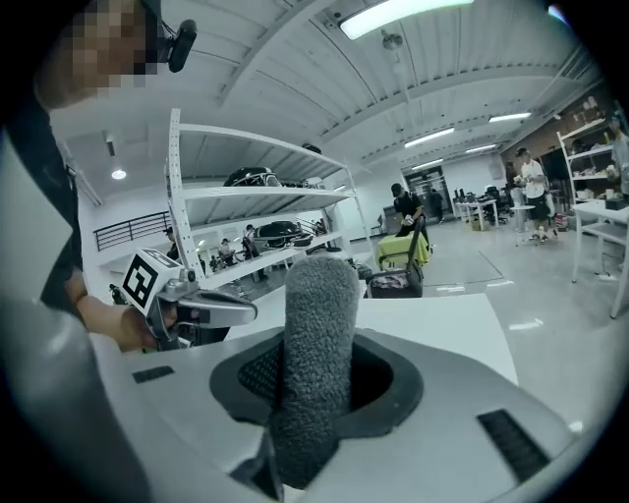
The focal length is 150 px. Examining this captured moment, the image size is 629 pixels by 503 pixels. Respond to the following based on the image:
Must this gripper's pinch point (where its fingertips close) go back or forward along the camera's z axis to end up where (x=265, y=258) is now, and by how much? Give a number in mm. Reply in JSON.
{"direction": "forward", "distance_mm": 702}

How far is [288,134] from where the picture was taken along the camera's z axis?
2.155 metres

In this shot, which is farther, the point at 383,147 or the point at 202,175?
the point at 383,147

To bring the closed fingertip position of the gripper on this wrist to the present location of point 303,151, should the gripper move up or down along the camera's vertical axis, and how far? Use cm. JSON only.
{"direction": "up", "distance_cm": 98.9}

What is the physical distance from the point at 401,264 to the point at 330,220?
1.238m

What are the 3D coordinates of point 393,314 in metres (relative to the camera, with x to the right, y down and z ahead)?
(0.251, 0.205, 0.435)

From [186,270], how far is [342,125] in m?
3.113

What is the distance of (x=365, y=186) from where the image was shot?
503.2cm

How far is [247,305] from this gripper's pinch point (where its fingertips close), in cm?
13.7

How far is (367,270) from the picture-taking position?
2386mm

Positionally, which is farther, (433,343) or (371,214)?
(371,214)

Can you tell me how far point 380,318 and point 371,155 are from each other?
4.761 metres

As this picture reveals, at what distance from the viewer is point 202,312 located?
0.511 feet

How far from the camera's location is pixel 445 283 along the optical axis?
165.5 cm

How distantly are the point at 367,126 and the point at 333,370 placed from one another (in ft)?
11.941

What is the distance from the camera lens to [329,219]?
230.0 cm

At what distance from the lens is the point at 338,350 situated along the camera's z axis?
7.0 centimetres

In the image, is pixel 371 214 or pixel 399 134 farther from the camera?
pixel 371 214

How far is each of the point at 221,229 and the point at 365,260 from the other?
18.276 ft

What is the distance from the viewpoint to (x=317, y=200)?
1654 mm

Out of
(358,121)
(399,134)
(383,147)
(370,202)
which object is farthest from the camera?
(370,202)

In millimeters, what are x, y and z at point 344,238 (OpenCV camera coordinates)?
(441, -229, 2365)

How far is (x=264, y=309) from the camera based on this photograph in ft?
3.472

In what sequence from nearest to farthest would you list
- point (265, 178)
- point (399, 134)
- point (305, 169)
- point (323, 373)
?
point (323, 373), point (265, 178), point (305, 169), point (399, 134)

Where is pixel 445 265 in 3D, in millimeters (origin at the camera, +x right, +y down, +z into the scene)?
(2202, 228, 2075)

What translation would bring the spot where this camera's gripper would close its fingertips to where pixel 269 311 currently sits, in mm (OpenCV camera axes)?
(-335, 377, 898)

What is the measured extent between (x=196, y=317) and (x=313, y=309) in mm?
184
